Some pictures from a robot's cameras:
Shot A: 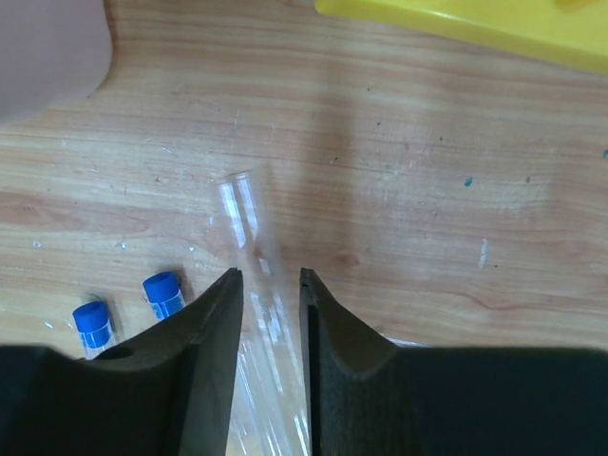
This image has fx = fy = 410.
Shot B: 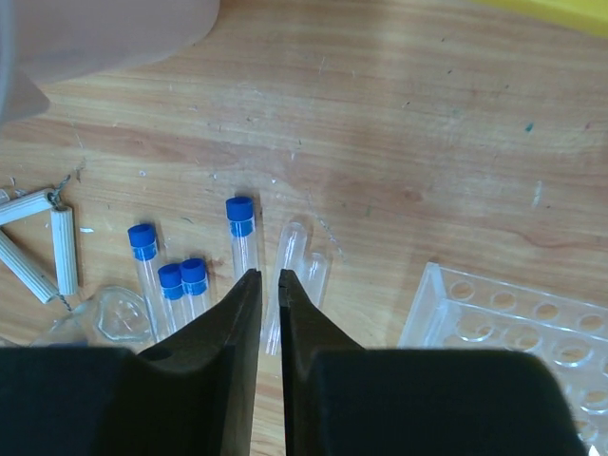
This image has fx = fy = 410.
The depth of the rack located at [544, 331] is 20 cm.
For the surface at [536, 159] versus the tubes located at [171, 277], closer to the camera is the surface at [536, 159].
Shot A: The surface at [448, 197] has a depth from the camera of 15 cm.
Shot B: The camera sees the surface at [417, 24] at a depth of 16 cm.
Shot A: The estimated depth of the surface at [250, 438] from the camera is 20 cm.
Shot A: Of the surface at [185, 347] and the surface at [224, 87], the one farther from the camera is the surface at [224, 87].
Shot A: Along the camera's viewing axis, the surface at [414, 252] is 16 cm out.
